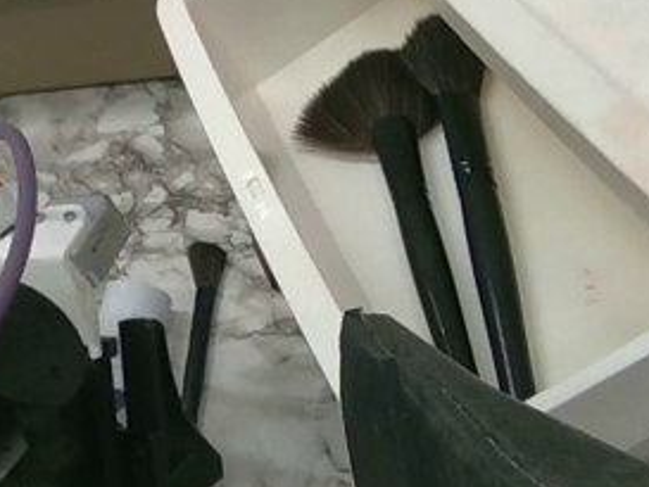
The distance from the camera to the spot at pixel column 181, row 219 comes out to 0.64 m.
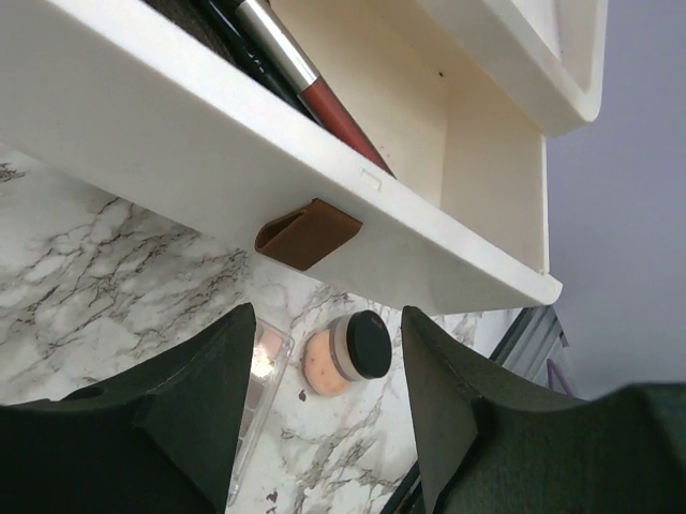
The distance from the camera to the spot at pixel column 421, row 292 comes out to 0.20 m.
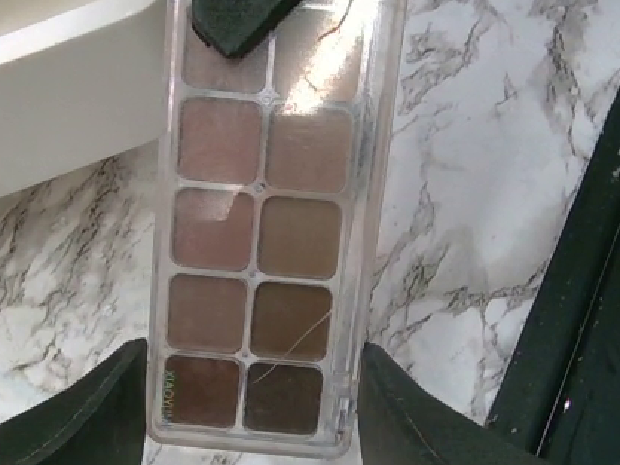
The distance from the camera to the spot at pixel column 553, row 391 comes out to 0.31 m.
